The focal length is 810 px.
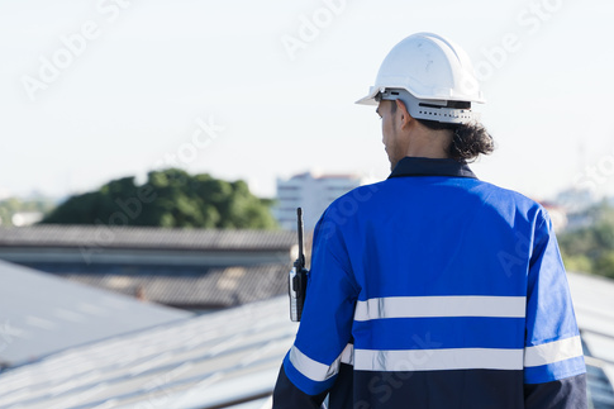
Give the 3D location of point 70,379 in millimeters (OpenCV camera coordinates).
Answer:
(-2441, 1836, 8844)

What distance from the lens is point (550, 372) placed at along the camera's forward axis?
75.0 inches

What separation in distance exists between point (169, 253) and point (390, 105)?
26.4m

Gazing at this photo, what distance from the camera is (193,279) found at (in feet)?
88.3

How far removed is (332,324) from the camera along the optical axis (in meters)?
2.02

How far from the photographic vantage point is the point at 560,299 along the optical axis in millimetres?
1967

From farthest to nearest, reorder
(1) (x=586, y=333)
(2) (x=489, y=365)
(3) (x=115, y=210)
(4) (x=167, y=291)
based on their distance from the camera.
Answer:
(3) (x=115, y=210)
(4) (x=167, y=291)
(1) (x=586, y=333)
(2) (x=489, y=365)

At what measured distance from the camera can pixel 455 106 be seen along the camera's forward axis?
2141 millimetres

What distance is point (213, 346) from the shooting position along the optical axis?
8.48 metres

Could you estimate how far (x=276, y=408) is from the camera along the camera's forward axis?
2.07m

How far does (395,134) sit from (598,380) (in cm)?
398

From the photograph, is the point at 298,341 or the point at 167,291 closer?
the point at 298,341

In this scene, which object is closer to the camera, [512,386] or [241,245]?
[512,386]

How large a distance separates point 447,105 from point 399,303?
55 centimetres

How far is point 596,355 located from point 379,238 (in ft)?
15.1

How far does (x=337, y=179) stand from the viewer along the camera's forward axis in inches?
151

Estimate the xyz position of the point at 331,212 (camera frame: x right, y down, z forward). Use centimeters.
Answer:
(6, 2, 208)

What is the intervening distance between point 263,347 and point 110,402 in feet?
4.27

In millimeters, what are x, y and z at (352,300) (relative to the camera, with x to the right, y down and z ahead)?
(116, 243, 2040)

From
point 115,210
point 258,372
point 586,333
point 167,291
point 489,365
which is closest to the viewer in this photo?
point 489,365

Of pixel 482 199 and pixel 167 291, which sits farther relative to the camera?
pixel 167 291

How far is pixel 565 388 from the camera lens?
189 centimetres

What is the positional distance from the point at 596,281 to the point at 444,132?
560 inches
